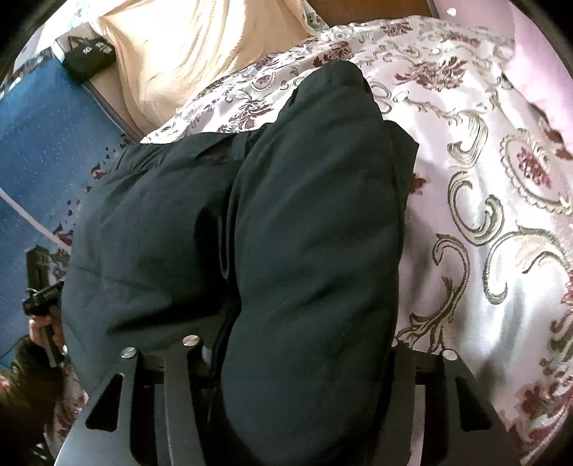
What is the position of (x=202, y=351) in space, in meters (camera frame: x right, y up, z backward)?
(-0.033, -0.043, -0.074)

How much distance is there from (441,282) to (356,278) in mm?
103

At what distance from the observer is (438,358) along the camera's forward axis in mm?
63

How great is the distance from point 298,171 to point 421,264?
0.375 ft

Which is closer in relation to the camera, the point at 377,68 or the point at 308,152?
the point at 308,152

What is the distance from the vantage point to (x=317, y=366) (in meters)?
0.059

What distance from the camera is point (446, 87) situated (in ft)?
0.583

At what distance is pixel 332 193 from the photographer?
8.4cm

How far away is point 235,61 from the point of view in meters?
0.708

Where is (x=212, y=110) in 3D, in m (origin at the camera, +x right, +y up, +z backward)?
(-0.176, 0.304, -0.426)

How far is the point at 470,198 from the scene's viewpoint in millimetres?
141

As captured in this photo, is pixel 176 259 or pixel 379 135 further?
pixel 176 259

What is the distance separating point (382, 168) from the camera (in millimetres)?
88

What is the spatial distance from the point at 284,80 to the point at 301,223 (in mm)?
490

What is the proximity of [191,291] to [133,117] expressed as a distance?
57.70 inches

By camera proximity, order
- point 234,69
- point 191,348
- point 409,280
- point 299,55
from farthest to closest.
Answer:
point 234,69
point 299,55
point 409,280
point 191,348

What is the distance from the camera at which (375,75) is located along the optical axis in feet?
0.863
